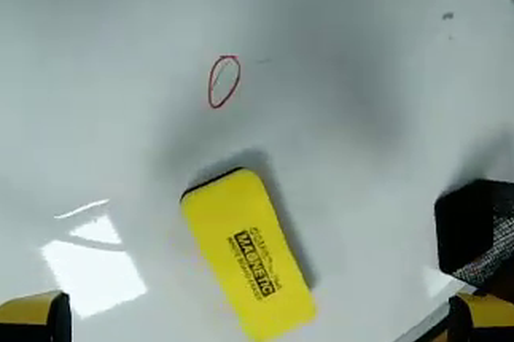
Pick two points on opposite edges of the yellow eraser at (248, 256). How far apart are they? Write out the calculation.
Real size ~ 4.7 cm
Edge pixels: (213, 273), (285, 239)
Apparent size = sqrt((285 - 213)**2 + (273 - 239)**2) = 80 px
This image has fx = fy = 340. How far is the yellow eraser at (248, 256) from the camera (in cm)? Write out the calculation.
Depth = focal length * real size / apparent size = 340 * 4.7 / 80 = 20.0 cm
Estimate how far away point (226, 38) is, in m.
0.213
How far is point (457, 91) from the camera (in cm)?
25.6
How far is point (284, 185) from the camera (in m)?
0.223
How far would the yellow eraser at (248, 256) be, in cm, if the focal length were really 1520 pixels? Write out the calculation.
Depth = focal length * real size / apparent size = 1520 * 4.7 / 80 = 89.3 cm
